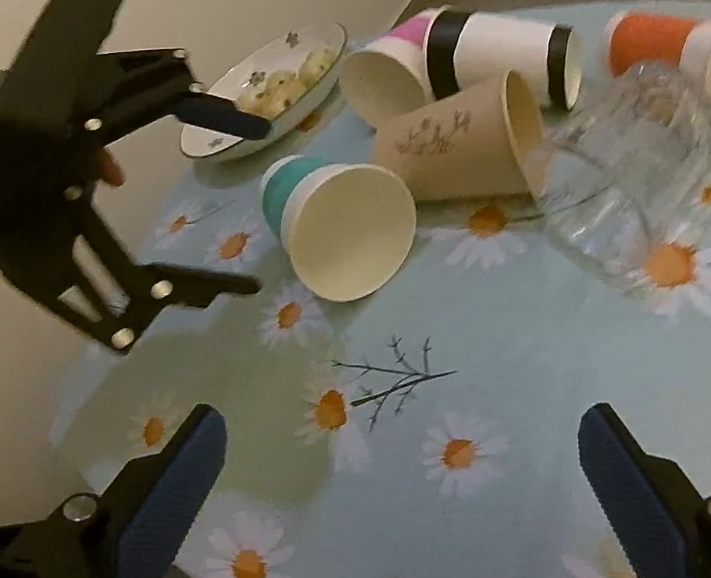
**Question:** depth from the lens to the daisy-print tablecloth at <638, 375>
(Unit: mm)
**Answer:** Approx. 178 mm.

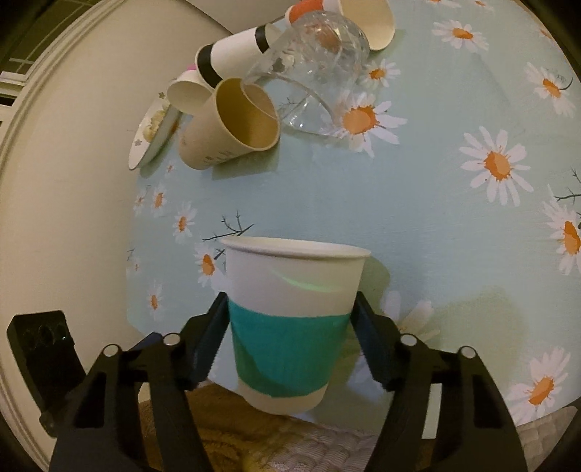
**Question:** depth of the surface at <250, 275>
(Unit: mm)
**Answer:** Approx. 83 mm.

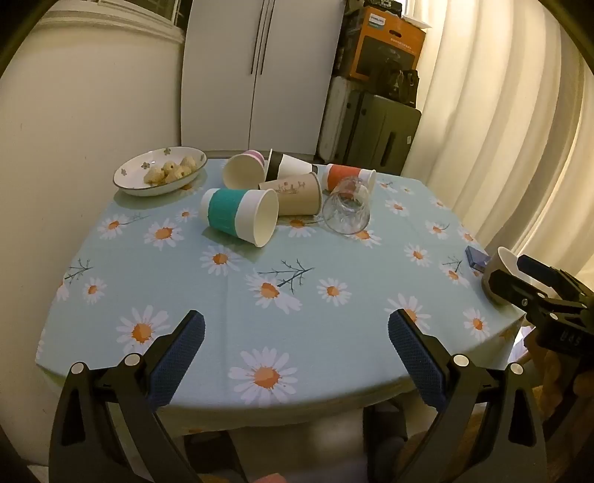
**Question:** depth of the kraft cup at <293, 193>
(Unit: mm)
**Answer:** Approx. 324 mm.

